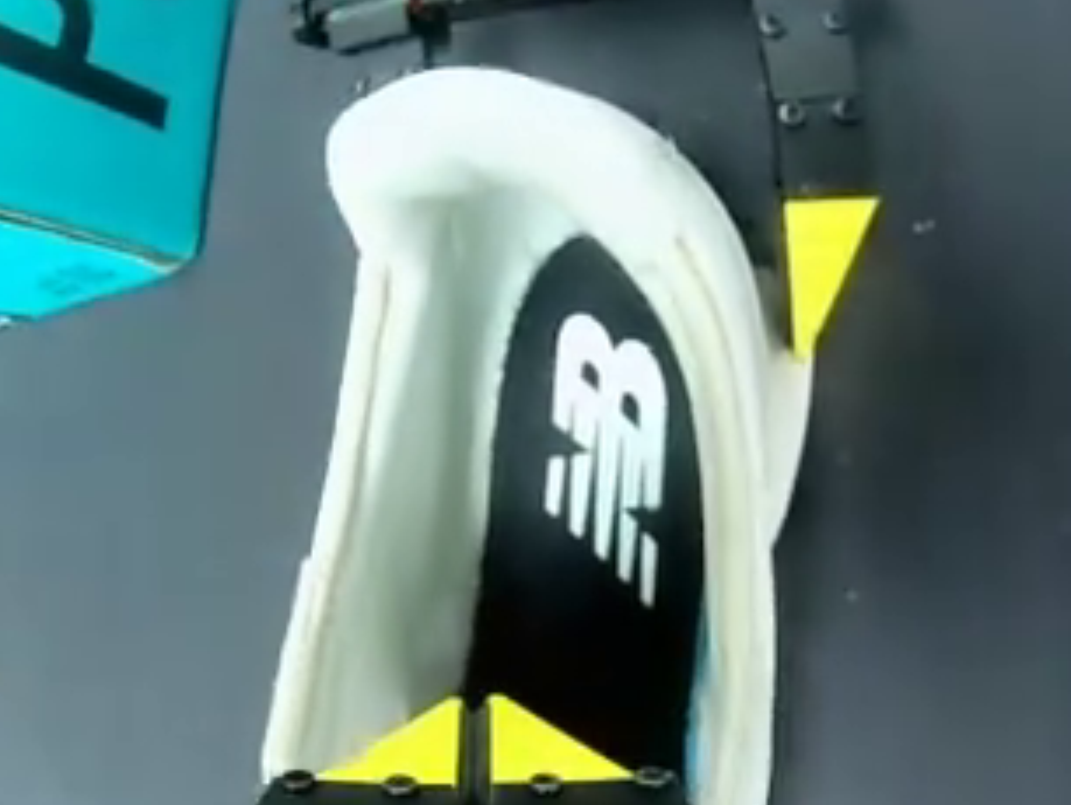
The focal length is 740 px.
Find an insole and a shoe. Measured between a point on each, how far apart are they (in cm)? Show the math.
Insole: at (593, 561), depth ~ 15.7 cm
Shoe: at (568, 432), depth ~ 16.5 cm
Offset in the image plane ~ 2.8 cm
Depth offset = 16.5 - 15.7 = 0.8 cm
Total distance = sqrt(offset in the image plane**2 + depth offset**2) = sqrt(2.8**2 + 0.8**2) = 2.9 cm
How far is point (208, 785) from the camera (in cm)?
25.9
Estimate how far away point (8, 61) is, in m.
0.18
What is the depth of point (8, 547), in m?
0.33
